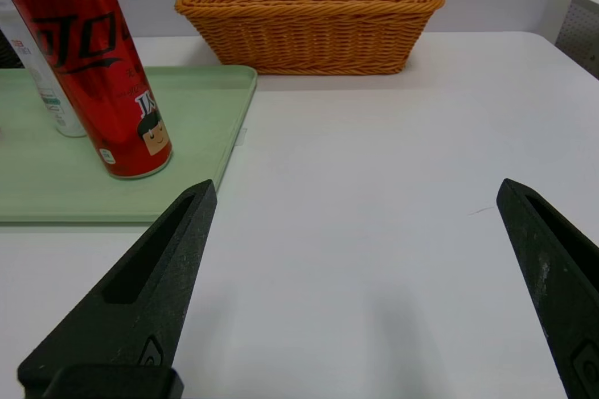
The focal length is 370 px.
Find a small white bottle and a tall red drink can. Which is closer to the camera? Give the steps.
Small white bottle: pixel (41, 85), depth ≈ 31.9 cm
Tall red drink can: pixel (101, 85), depth ≈ 24.7 cm
Depths: 24.7 < 31.9
Answer: tall red drink can
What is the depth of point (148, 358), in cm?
7.3
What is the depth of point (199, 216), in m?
0.105
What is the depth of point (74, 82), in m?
0.243
